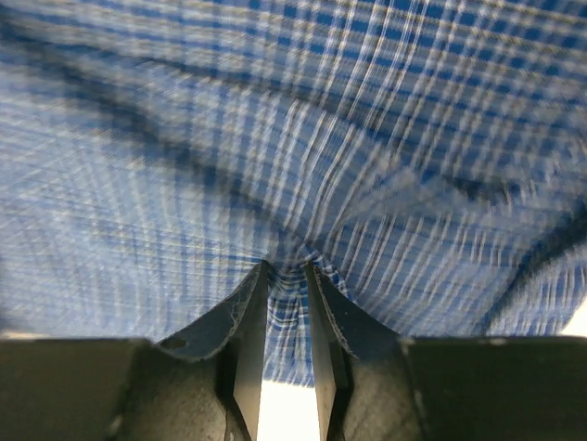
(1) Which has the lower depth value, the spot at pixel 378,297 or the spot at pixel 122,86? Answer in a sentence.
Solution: I'd say the spot at pixel 122,86.
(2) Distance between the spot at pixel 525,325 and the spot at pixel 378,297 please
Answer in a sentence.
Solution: I get 6.7 cm.
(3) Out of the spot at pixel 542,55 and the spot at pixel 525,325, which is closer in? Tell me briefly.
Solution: The spot at pixel 542,55, it seems.
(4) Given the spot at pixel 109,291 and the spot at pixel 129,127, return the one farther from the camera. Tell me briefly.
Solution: Probably the spot at pixel 109,291.
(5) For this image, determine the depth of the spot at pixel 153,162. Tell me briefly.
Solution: Roughly 13.5 cm from the viewpoint.
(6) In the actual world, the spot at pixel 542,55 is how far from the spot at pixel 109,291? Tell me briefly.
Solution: Around 19.3 cm, point to point.
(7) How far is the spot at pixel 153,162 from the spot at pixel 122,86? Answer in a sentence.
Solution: I get 2.8 cm.
